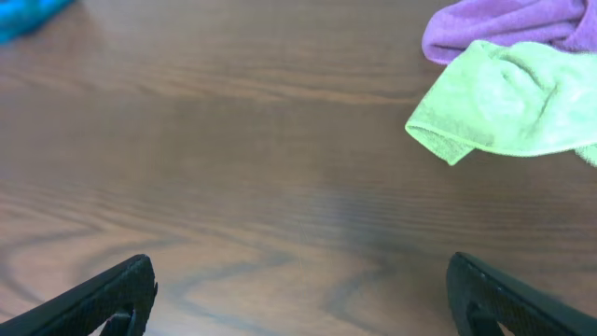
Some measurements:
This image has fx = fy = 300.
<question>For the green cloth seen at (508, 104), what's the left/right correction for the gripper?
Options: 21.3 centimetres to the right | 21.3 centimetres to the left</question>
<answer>21.3 centimetres to the right</answer>
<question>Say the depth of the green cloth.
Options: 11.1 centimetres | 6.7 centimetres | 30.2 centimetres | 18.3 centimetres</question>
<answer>30.2 centimetres</answer>
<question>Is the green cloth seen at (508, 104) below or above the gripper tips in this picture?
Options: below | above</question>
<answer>above</answer>
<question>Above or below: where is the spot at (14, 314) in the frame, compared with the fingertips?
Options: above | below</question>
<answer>below</answer>
